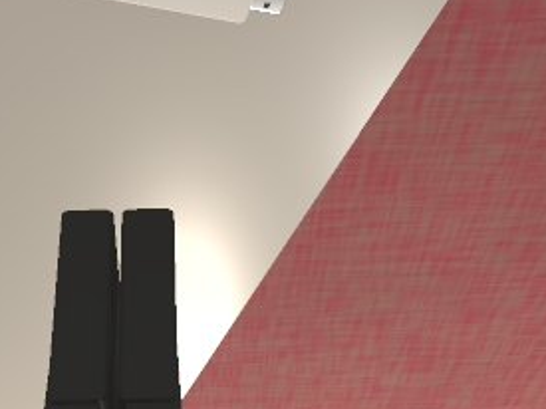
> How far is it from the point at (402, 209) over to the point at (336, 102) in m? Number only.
0.045
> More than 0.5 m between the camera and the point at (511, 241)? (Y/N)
N
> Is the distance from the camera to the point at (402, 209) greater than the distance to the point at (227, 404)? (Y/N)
N
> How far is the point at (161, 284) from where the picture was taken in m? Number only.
0.115
